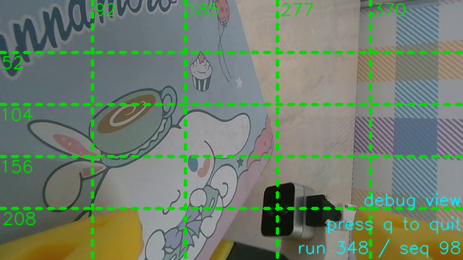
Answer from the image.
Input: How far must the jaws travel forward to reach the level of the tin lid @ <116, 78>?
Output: 1 inch or so.
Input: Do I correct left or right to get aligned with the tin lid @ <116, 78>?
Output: For the tin lid @ <116, 78>, it's left.
